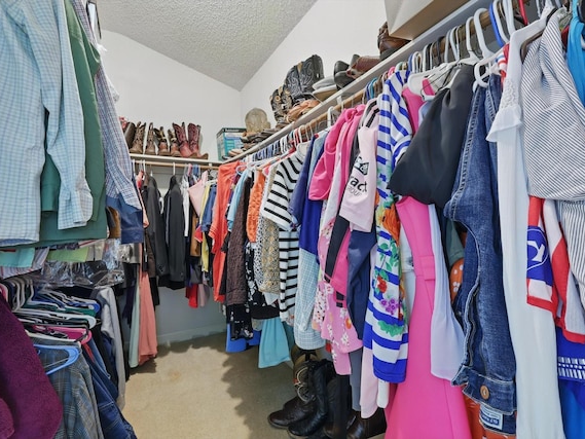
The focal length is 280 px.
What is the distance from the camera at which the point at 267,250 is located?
47.1 inches

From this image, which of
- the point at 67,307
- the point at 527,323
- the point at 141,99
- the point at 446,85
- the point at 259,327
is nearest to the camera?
the point at 527,323

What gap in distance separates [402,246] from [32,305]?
1.38m

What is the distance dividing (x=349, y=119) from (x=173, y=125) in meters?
2.23

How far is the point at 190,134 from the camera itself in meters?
2.64

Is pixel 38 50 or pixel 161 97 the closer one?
pixel 38 50

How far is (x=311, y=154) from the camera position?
1.03 metres

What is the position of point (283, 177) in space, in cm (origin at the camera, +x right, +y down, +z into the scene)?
(-4, -17, 116)

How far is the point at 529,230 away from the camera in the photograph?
0.46 metres

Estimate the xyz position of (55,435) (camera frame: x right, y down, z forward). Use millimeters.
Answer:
(-580, 527, 666)

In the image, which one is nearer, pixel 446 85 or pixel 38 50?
pixel 38 50

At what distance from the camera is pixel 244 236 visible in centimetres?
142

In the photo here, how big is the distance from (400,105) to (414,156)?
0.68 ft

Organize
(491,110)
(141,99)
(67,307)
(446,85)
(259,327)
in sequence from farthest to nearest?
(141,99) → (259,327) → (67,307) → (446,85) → (491,110)

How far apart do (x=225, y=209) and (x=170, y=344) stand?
1725mm

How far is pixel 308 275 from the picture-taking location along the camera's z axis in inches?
39.7

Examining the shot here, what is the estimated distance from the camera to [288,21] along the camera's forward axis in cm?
201

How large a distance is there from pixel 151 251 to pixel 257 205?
134cm

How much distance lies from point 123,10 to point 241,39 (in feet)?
3.01

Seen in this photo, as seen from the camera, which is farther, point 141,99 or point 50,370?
point 141,99

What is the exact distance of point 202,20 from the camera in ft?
6.77

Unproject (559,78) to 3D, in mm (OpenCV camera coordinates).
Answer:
(422, -223, 450)

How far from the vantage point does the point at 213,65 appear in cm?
266
